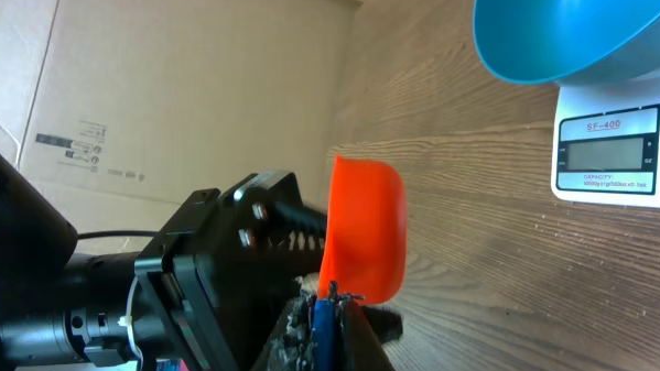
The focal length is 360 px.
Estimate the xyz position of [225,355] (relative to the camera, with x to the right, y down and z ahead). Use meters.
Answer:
(-0.044, 0.072, 0.151)

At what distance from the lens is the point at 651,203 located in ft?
0.708

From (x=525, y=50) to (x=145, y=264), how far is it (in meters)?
0.284

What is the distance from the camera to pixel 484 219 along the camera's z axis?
0.367m

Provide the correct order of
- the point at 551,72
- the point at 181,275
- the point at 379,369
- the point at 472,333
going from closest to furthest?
the point at 379,369 < the point at 181,275 < the point at 551,72 < the point at 472,333

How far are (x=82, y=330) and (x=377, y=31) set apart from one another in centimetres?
75.6

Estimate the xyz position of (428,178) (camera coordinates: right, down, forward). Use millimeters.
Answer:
(131, -9, 478)

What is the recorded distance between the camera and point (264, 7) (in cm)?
88.2

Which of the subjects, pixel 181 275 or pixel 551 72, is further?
pixel 551 72

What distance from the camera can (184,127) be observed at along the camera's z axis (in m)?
0.856

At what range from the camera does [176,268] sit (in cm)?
13.9

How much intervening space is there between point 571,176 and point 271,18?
814mm

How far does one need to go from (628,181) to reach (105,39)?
37.65 inches

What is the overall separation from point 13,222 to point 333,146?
78.1 centimetres

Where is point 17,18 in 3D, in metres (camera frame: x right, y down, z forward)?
(-0.657, -0.352, 0.756)

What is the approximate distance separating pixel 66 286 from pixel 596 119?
1.115 ft

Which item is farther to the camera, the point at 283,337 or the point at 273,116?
the point at 273,116

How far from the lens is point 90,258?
0.608 feet

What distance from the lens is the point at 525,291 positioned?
30.6cm

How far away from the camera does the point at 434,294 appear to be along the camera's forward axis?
16.58 inches

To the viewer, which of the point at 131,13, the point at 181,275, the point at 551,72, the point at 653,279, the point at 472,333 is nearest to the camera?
the point at 181,275

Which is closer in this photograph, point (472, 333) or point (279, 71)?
point (472, 333)

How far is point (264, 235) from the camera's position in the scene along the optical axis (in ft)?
0.555
